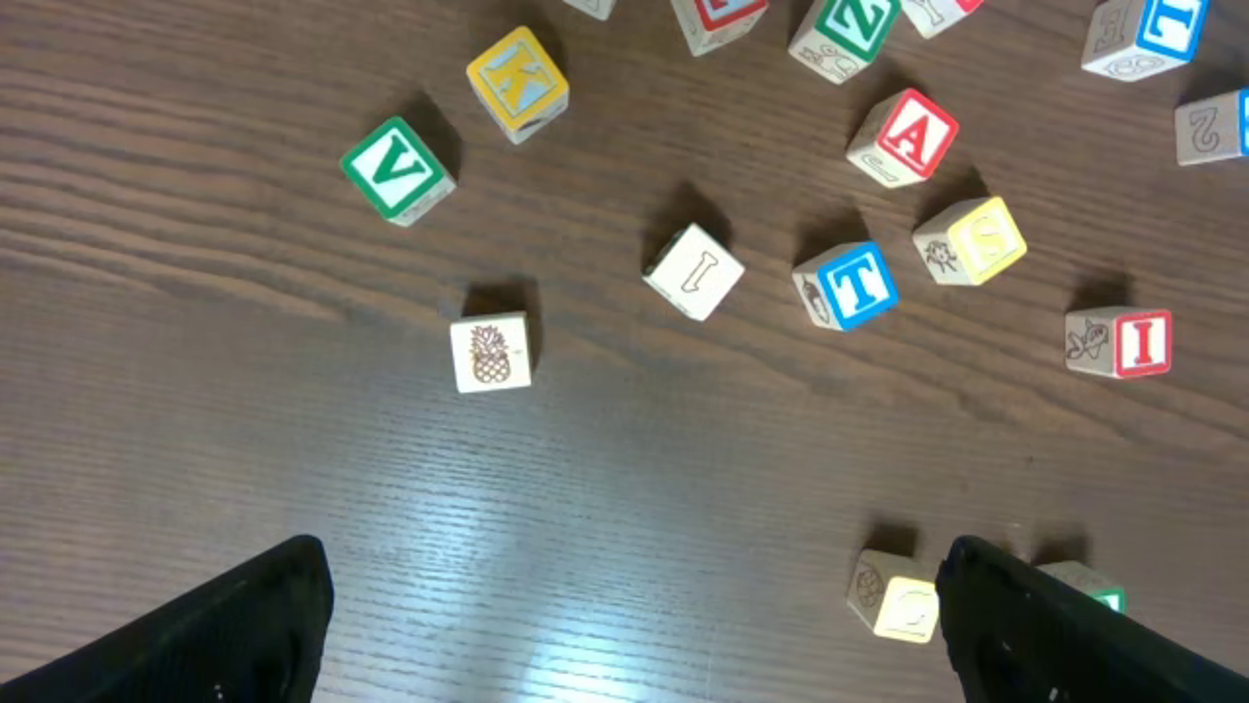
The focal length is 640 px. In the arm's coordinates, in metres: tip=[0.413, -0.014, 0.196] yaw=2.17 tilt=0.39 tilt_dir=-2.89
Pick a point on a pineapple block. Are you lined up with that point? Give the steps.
Pineapple block: pixel (488, 338)
Where the gripper would land: (565, 385)
Offset right in the image: about -0.032 m
Offset up in the image: about 0.023 m
Image right, in the arm's axes = (cos(yaw), sin(yaw)) = (cos(2.17), sin(2.17)) = (-0.564, 0.826)
Image up, in the arm's axes = (-sin(yaw), cos(yaw)) = (-0.826, -0.564)
Move = offset right * image right + offset up * image up = -0.032 * (-0.564, 0.826) + 0.023 * (-0.826, -0.564) = (-0.001, -0.039) m
New position = tip + move = (0.413, -0.014) + (-0.001, -0.039) = (0.412, -0.053) m
Distance to move = sqrt((-0.001)^2 + (-0.039)^2) = 0.039 m
Lined up (within 0.02 m)? 0.039 >= 0.02, so no
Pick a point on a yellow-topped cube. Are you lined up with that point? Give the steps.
Yellow-topped cube: pixel (518, 81)
Where the gripper would land: (565, 385)
Offset right in the image: about -0.021 m
Offset up in the image: about 0.126 m
Image right, in the arm's axes = (cos(yaw), sin(yaw)) = (cos(2.17), sin(2.17)) = (-0.564, 0.826)
Image up, in the arm's axes = (-sin(yaw), cos(yaw)) = (-0.826, -0.564)
Move = offset right * image right + offset up * image up = -0.021 * (-0.564, 0.826) + 0.126 * (-0.826, -0.564) = (-0.092, -0.088) m
New position = tip + move = (0.413, -0.014) + (-0.092, -0.088) = (0.321, -0.102) m
Distance to move = sqrt((-0.092)^2 + (-0.088)^2) = 0.127 m
Lined up (within 0.02 m)? 0.127 >= 0.02, so no
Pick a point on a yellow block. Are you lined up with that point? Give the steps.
Yellow block: pixel (986, 237)
Where the gripper would land: (565, 385)
Offset right in the image: about 0.184 m
Offset up in the image: about 0.069 m
Image right, in the arm's axes = (cos(yaw), sin(yaw)) = (cos(2.17), sin(2.17)) = (-0.564, 0.826)
Image up, in the arm's axes = (-sin(yaw), cos(yaw)) = (-0.826, -0.564)
Move = offset right * image right + offset up * image up = 0.184 * (-0.564, 0.826) + 0.069 * (-0.826, -0.564) = (-0.161, 0.113) m
New position = tip + move = (0.413, -0.014) + (-0.161, 0.113) = (0.252, 0.099) m
Distance to move = sqrt((-0.161)^2 + 0.113^2) = 0.197 m
Lined up (within 0.02 m)? 0.197 >= 0.02, so no
